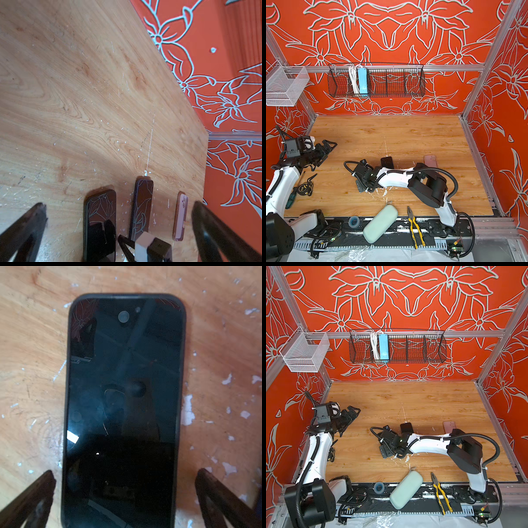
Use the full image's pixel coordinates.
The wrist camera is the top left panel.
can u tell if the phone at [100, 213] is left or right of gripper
left

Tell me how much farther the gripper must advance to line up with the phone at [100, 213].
4.9 inches

